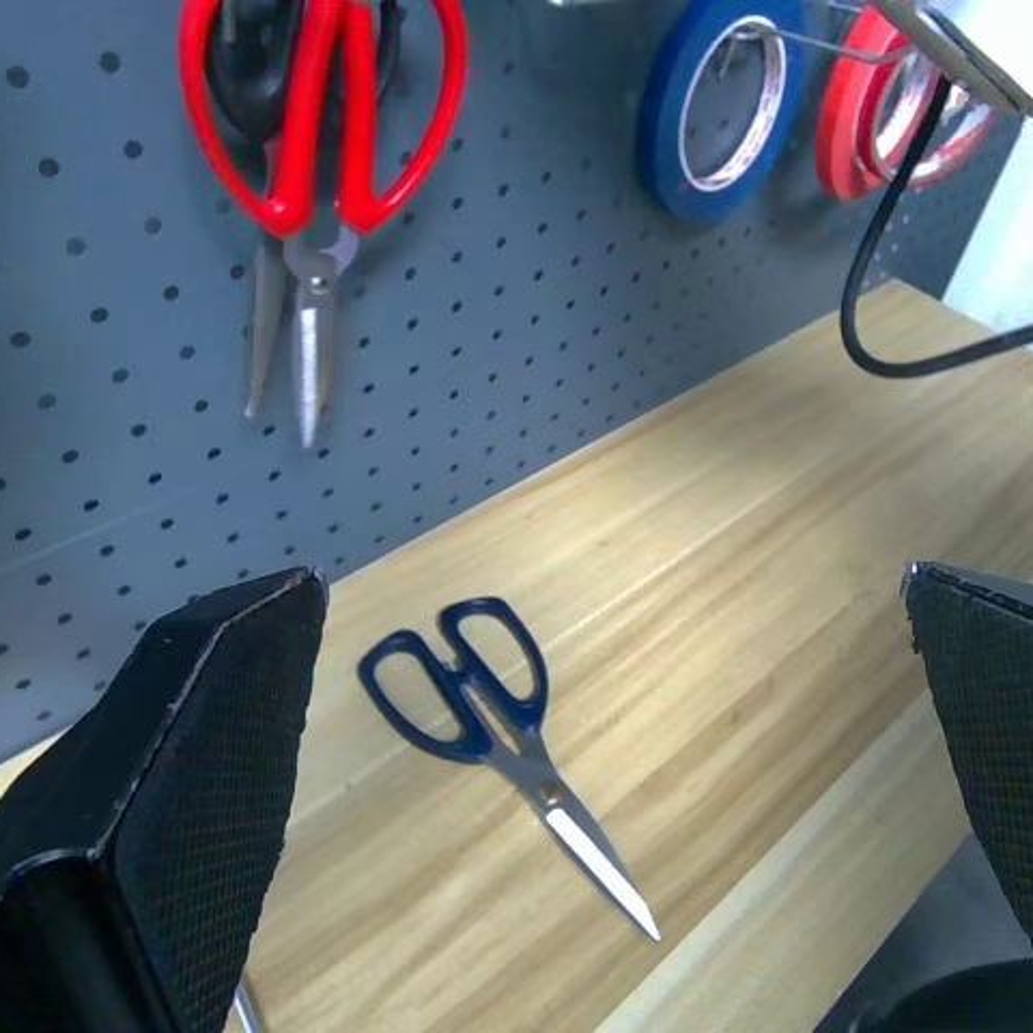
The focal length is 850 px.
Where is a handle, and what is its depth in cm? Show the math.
Location: (519, 711)
Endpoints: (474, 685), (532, 637)
Span in the image = sqrt((532 - 474)^2 + (685 - 637)^2) = 75 px
Physical span: about 3.7 cm
Depth = focal length * physical span / span in the image = 850 * 3.7 / 75 = 41.9 cm
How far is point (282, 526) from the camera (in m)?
0.388
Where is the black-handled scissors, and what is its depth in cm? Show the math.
Location: (528, 765)
Endpoints: (448, 663), (656, 940)
Span in the image = sqrt((656 - 448)^2 + (940 - 663)^2) = 346 px
Physical span: about 15.1 cm
Depth = focal length * physical span / span in the image = 850 * 15.1 / 346 = 37.1 cm
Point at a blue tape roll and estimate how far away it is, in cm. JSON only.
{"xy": [709, 199], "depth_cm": 43.2}
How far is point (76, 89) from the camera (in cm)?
23.0
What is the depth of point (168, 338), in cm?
29.4
